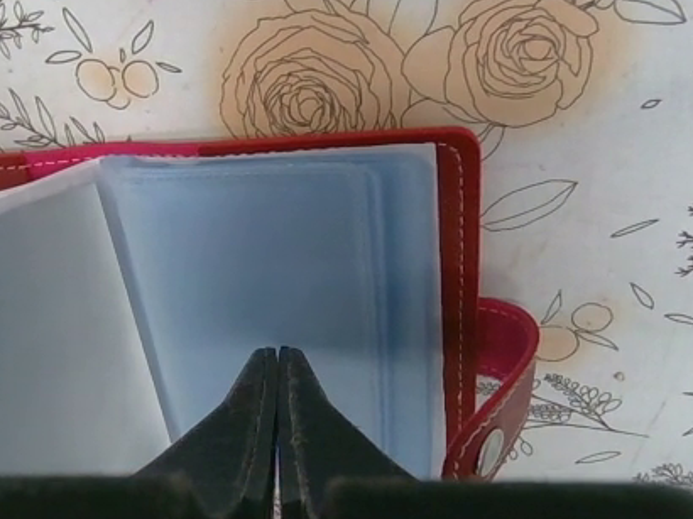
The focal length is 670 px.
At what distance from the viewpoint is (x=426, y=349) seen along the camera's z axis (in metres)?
0.156

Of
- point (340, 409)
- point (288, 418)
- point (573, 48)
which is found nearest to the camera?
point (288, 418)

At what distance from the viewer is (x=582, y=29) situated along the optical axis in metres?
0.124

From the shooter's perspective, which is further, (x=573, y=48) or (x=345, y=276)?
(x=345, y=276)

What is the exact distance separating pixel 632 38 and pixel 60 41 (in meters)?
0.114

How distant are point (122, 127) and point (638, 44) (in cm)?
10.5

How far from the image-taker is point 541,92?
0.429 ft

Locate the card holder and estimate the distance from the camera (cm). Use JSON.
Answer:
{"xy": [252, 229], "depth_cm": 14.7}

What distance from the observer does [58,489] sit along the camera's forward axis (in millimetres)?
32

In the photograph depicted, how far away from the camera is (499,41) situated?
0.417ft

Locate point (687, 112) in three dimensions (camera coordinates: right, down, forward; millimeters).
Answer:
(63, -27, 129)

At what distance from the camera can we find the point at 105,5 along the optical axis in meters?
0.133

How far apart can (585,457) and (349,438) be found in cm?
10.6

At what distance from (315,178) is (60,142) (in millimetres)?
63

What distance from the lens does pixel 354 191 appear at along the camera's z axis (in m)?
0.139

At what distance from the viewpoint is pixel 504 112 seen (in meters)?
0.134

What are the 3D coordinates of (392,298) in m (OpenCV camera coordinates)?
(0.010, 0.009, 0.151)

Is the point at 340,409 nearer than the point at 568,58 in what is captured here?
No
